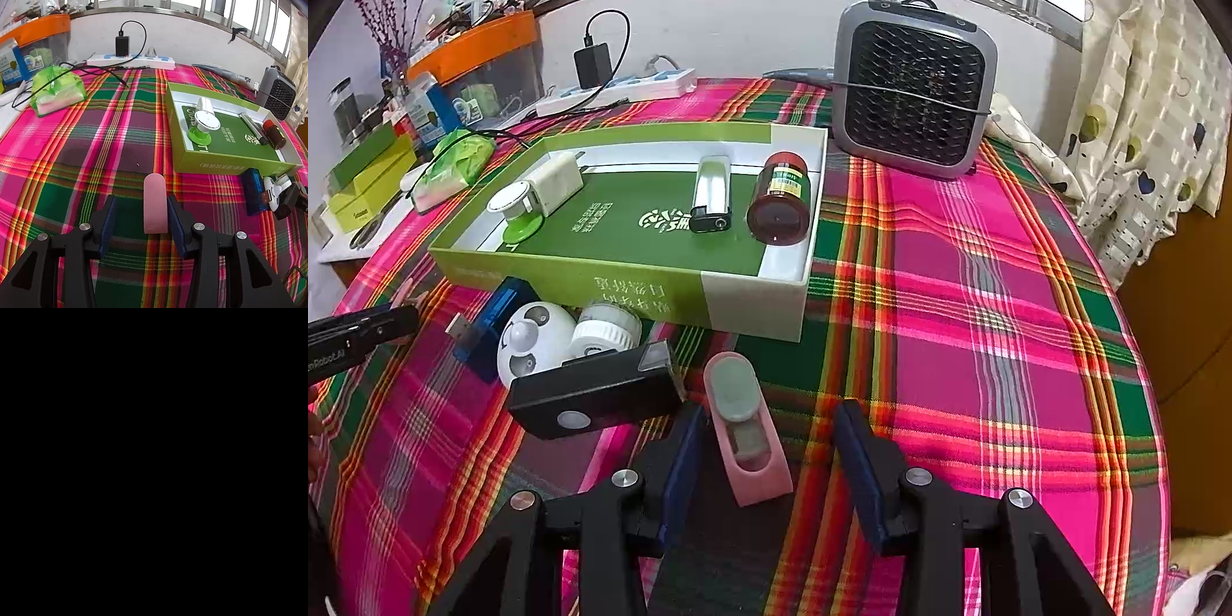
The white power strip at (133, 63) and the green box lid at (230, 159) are 36.3 centimetres apart.
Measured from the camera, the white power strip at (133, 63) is 35.0 centimetres away.
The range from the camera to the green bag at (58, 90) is 17.1 centimetres.
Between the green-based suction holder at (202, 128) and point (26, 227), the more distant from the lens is the green-based suction holder at (202, 128).
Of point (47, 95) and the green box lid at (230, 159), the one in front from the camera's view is the green box lid at (230, 159).
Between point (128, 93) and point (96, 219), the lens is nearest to point (96, 219).
